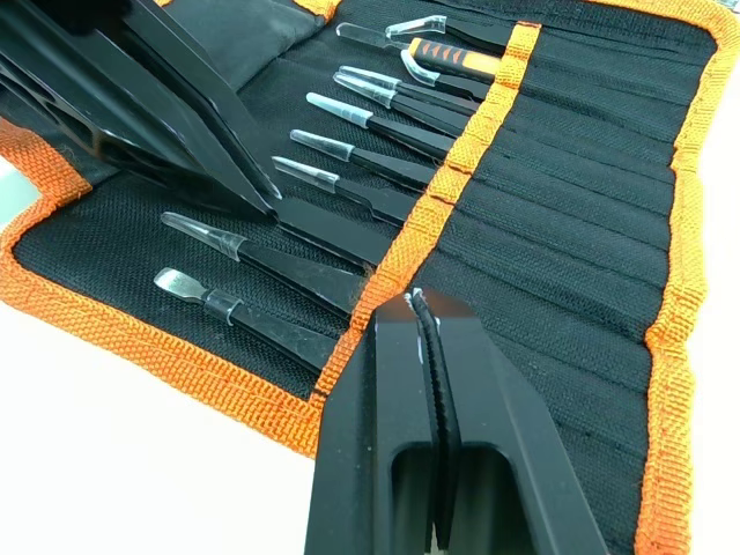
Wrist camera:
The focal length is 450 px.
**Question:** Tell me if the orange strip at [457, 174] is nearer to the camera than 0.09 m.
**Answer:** Nope

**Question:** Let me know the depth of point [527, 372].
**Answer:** Around 0.097 m

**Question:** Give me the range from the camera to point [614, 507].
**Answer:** Around 0.082 m

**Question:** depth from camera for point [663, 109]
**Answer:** Around 0.159 m

